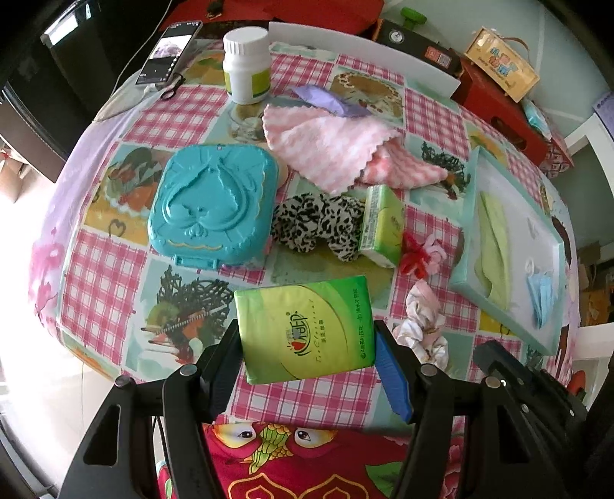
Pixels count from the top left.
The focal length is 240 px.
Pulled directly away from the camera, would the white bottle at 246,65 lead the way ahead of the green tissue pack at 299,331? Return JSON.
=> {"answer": "yes"}
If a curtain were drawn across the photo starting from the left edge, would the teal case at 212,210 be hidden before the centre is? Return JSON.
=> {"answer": "yes"}
